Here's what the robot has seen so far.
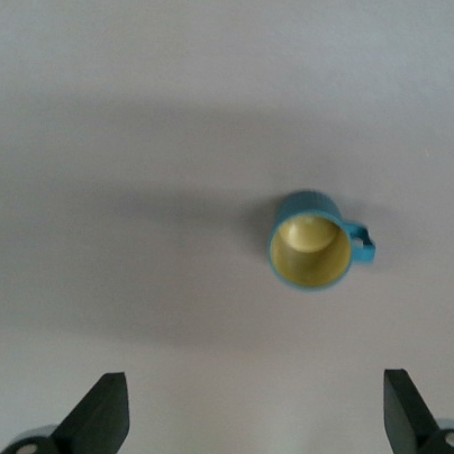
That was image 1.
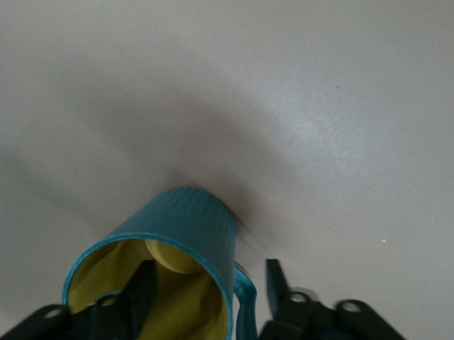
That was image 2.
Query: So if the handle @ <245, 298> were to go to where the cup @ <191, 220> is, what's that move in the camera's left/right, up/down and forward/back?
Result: left: 3.3 centimeters, then up: 6.9 centimeters, then back: 5.5 centimeters
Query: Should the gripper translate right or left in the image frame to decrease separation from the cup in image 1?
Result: right
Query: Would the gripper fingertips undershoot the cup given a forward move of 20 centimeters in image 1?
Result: yes
